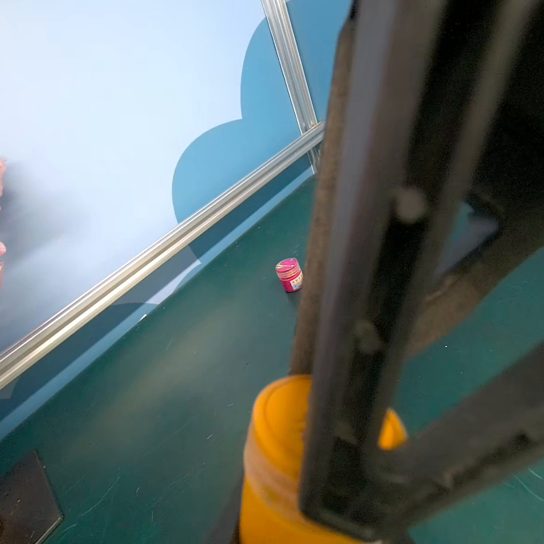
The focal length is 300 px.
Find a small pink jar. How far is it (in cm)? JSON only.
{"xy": [288, 269], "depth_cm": 41.1}
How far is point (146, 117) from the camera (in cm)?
48.4
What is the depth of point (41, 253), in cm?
42.6
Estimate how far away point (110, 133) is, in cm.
45.4
